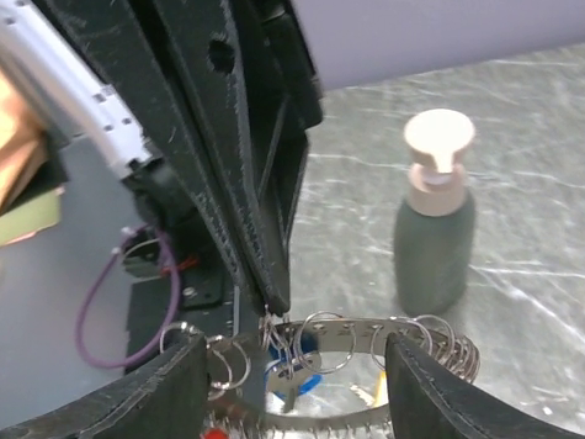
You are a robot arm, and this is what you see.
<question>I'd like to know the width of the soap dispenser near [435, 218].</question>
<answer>About 2.5 inches.</answer>
